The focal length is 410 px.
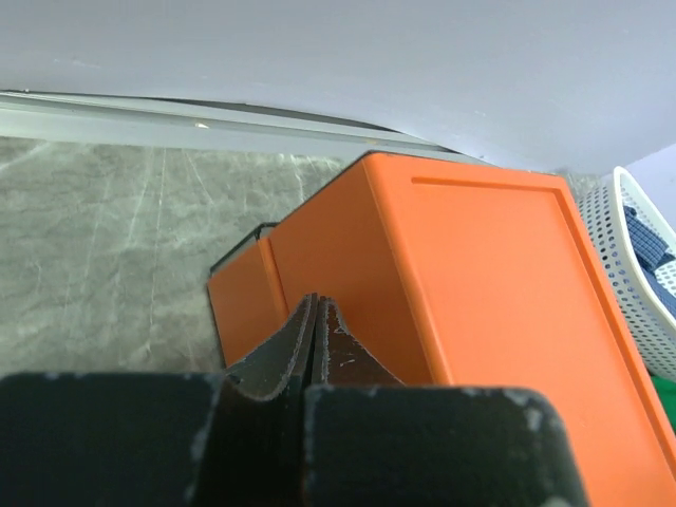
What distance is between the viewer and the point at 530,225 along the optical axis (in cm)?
19.5

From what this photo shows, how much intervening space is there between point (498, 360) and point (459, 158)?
416 mm

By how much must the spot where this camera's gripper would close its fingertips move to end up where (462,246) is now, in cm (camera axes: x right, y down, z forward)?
(5.2, -2.1, 0.2)

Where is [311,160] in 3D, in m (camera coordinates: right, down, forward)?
(-0.020, -0.077, 0.333)

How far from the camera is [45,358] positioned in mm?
184

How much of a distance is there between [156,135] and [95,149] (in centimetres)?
4.1

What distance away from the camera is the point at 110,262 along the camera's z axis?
0.214 metres

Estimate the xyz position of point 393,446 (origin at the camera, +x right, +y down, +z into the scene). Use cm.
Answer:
(0.4, 1.4, 3.0)

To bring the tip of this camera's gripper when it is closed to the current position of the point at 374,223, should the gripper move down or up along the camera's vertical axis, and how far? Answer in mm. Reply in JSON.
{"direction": "up", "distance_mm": 28}

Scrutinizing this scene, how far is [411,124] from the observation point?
1.437ft

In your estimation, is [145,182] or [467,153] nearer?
[145,182]

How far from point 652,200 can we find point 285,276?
0.896 metres

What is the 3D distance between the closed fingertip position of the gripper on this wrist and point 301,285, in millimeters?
21

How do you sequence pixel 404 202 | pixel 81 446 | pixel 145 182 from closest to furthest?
pixel 81 446 < pixel 404 202 < pixel 145 182

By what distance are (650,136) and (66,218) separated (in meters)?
0.832

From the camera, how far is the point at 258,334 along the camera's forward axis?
0.195m

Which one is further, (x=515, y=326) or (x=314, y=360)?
(x=515, y=326)

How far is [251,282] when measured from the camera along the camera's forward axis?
19.4cm

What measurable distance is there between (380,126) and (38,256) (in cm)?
32.7

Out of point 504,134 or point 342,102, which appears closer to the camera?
point 342,102

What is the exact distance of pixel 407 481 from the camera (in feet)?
0.095

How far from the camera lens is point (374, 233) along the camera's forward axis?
5.31 inches

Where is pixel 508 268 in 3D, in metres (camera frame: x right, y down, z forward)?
(0.070, 0.005, 0.167)

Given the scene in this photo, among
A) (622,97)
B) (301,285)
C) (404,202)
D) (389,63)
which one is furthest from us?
(622,97)

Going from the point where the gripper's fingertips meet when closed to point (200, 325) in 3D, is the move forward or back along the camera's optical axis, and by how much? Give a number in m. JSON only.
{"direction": "forward", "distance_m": 0.083}

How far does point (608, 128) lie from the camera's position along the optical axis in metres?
0.588

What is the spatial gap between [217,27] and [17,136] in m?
0.123
